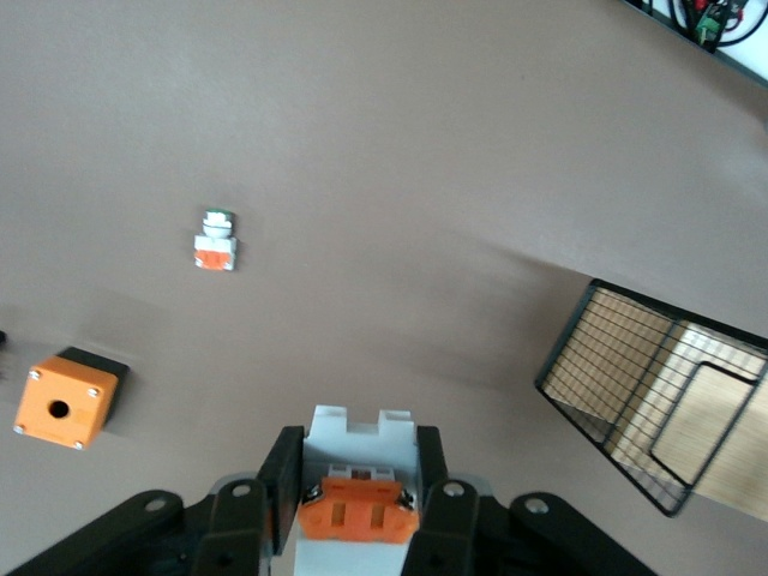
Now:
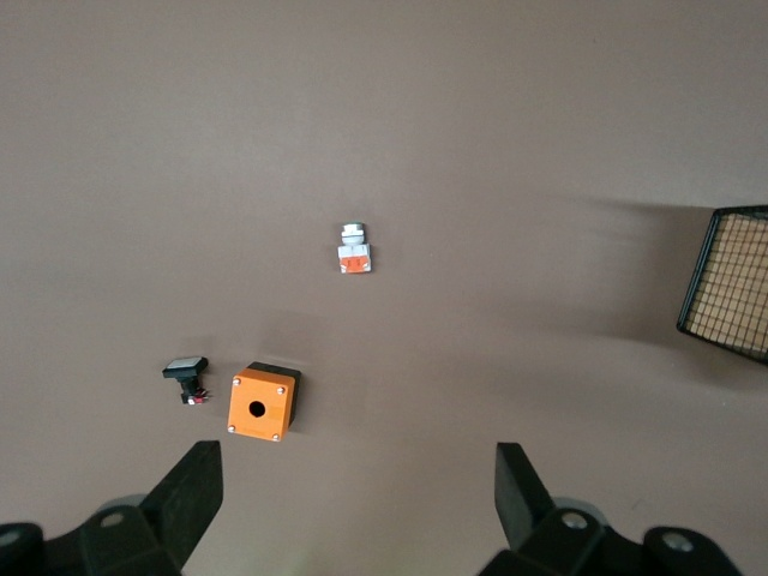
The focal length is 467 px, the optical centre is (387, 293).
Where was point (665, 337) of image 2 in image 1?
[521, 393]
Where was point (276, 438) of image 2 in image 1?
[79, 446]
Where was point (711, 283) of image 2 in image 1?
[572, 350]
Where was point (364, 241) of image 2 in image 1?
[230, 235]
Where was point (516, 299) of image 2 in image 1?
[387, 329]
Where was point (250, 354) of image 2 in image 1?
[65, 337]
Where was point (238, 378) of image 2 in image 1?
[37, 370]
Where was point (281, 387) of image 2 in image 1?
[94, 388]
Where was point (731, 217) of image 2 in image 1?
[604, 292]
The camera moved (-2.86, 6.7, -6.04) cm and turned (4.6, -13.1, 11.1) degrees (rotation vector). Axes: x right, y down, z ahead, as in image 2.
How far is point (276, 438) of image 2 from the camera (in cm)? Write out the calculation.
Match in image 1: (79, 446)
Lens distortion: small
Without the rotation = (79, 446) rotated by (-4.6, 13.1, -11.1) degrees = (241, 513)
Parallax in y = 513 - 438 = 75 px
Pixels from centre = 513 - 293 = 220 px
Depth = (focal length * move down - pixels from centre * move ahead) / parallax = (467 * 6.7 - 220 * (-6.04)) / 75 = (3128.9 - (-1328.8)) / 75 = 4457.7 / 75 = 59.4 cm
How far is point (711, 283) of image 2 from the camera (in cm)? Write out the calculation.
Match in image 1: (572, 350)
Lens distortion: small
Without the rotation = (572, 350) rotated by (-4.6, 13.1, -11.1) degrees = (726, 345)
Parallax in y = 345 - 283 = 62 px
Pixels from centre = 345 - 293 = 52 px
Depth = (focal length * move down - pixels from centre * move ahead) / parallax = (467 * 6.7 - 52 * (-6.04)) / 62 = (3128.9 - (-314.08)) / 62 = 3442.98 / 62 = 55.5 cm
